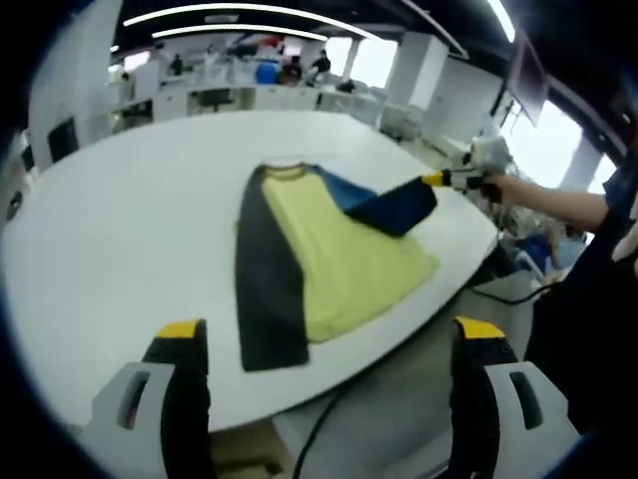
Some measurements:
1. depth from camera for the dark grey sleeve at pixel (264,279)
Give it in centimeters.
30.1
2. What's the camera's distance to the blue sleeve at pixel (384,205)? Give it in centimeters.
42.3
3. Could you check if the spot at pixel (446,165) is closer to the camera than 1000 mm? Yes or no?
no
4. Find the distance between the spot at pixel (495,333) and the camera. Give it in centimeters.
7.3
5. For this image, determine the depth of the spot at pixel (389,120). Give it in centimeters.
307.4
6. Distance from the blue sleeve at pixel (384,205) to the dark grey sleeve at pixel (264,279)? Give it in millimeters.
274
